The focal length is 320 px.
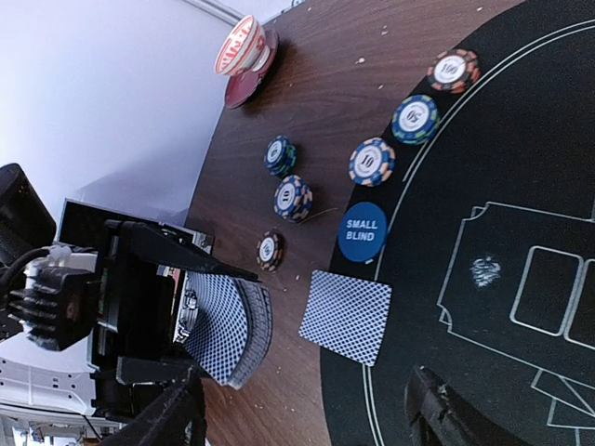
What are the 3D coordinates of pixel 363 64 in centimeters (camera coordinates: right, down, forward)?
(6.5, -16.5, 30.2)

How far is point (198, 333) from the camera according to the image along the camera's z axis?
185 mm

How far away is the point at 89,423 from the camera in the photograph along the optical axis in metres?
0.357

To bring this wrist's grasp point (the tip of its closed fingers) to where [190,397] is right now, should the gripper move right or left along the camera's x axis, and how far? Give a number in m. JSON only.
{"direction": "left", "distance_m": 0.035}

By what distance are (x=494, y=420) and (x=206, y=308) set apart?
0.189 meters

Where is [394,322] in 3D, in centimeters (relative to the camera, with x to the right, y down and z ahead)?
(6.5, 7.2, 20.9)

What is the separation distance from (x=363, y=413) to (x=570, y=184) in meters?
0.210

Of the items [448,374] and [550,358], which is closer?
[550,358]

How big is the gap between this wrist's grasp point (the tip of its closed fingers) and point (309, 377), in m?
0.188

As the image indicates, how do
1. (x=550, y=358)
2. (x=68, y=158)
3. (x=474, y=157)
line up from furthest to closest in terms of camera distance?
(x=68, y=158) → (x=474, y=157) → (x=550, y=358)

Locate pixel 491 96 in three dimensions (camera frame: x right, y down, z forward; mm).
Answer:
(135, -89, 186)

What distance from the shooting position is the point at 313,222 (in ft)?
1.000

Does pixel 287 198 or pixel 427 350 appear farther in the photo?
pixel 287 198

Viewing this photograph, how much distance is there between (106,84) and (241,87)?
27.6cm

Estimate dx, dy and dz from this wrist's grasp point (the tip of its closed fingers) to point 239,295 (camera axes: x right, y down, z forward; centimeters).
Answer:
(-3.3, -1.7, 6.1)

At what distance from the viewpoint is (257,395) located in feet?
1.001

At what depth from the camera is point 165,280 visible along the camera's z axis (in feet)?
0.701

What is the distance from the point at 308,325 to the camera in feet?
0.888

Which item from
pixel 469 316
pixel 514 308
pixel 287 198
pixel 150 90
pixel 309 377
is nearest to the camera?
pixel 514 308

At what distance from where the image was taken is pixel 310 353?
0.873ft

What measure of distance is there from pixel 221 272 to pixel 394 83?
222 mm

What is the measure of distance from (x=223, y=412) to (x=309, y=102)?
1.325 feet

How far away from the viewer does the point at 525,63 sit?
16.6 cm

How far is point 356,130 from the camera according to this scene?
0.948 feet

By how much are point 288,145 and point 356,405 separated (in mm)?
270

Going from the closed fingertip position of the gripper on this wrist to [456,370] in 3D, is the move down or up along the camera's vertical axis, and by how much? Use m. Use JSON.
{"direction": "down", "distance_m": 0.039}
